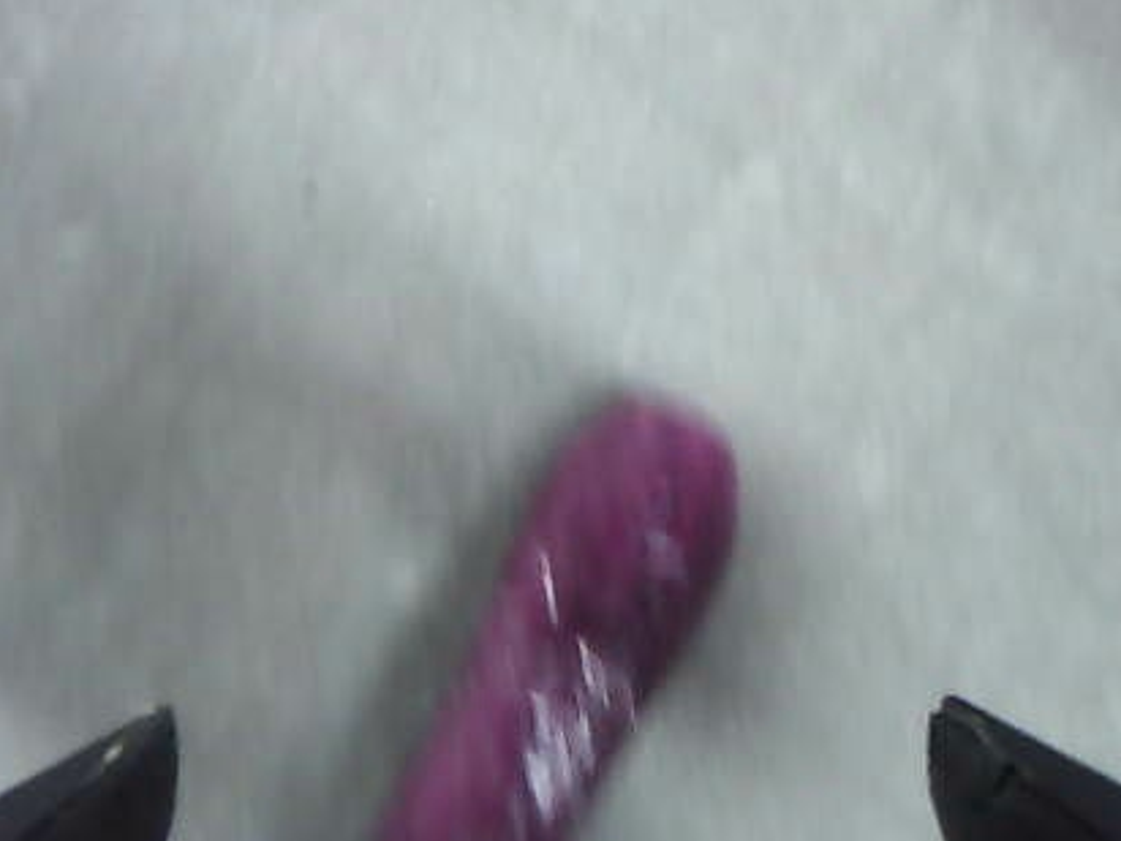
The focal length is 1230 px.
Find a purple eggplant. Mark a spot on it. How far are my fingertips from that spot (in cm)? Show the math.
Where the fingertips would meet: at (556, 744), depth ≈ 13.3 cm
Purple eggplant: at (618, 559), depth ≈ 22.9 cm
Ahead = object depth - fingertip depth = 22.9 - 13.3 = 9.6 cm
Right of the fingertips ≈ 1.2 cm
Down from the fingertips ≈ -1.5 cm
Distance = sqrt(ahead^2 + right^2 + down^2) = sqrt(9.6^2 + 1.2^2 + (-1.5)^2) = 9.8 cm
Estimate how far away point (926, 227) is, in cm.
26.8
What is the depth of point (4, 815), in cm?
10.4
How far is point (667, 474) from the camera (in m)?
0.23
